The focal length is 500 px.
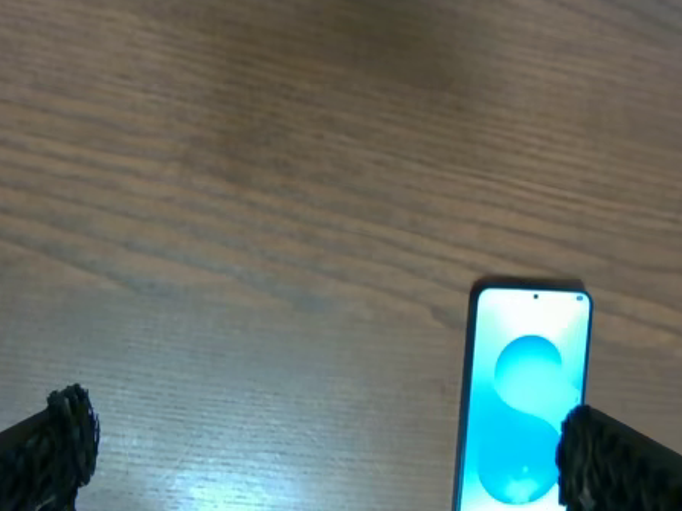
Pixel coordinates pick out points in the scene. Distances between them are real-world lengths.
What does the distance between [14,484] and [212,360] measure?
7.49 inches

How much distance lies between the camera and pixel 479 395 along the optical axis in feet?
0.943

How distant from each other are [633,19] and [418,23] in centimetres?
13.9

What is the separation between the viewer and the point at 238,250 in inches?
10.41

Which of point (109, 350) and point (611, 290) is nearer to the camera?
point (109, 350)

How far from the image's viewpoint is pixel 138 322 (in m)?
0.255

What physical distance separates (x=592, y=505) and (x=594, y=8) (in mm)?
307

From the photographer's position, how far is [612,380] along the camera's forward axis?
0.313 meters

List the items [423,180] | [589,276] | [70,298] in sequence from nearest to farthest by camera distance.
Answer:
1. [70,298]
2. [423,180]
3. [589,276]

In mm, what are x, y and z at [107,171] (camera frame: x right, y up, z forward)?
(-119, 43, 250)

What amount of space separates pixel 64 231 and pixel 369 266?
161mm

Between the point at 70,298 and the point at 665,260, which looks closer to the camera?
the point at 70,298

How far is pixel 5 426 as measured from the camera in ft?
0.799

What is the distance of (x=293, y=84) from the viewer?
267 millimetres

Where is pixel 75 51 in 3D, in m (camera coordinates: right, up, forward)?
(-0.133, 0.103, 0.245)

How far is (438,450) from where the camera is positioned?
292 mm

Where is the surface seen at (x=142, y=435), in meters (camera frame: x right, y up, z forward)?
(-0.105, -0.095, 0.257)

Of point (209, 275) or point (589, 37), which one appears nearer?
point (209, 275)

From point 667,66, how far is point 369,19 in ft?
0.628

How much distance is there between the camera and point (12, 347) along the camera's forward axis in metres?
0.243

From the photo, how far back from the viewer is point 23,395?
245mm

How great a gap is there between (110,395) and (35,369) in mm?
39

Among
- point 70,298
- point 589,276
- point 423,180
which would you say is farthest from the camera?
point 589,276
